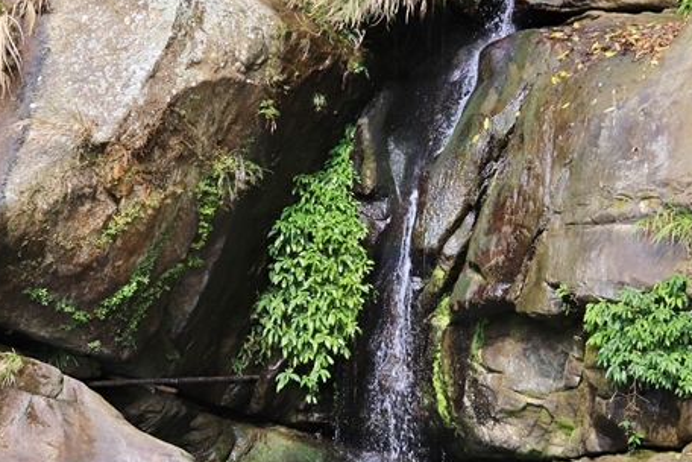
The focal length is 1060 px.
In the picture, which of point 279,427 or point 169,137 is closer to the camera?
point 169,137

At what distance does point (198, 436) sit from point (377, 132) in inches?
117

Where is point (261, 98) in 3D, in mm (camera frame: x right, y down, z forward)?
(-629, -1003, 8001)

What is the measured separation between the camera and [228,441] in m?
8.74

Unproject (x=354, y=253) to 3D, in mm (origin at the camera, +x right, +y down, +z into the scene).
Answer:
(75, 179, 8746)

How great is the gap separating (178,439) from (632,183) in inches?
159

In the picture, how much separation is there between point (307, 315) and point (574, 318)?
219 cm

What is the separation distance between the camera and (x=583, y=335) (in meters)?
7.74

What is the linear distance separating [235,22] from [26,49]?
151 cm

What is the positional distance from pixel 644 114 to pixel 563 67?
99cm

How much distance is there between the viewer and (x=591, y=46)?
8.44 m

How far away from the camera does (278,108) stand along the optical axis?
322 inches

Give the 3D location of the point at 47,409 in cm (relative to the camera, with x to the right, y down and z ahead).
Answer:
(-191, 114, 696)

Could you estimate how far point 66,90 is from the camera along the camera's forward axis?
753 cm

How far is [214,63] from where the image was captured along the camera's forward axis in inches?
304

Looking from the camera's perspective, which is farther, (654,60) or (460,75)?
(460,75)

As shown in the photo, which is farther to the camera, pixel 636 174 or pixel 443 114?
pixel 443 114

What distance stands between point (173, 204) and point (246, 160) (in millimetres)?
695

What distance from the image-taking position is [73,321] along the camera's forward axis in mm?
7506

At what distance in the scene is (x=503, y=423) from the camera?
8183 millimetres

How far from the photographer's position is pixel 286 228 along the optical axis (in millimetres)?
8729
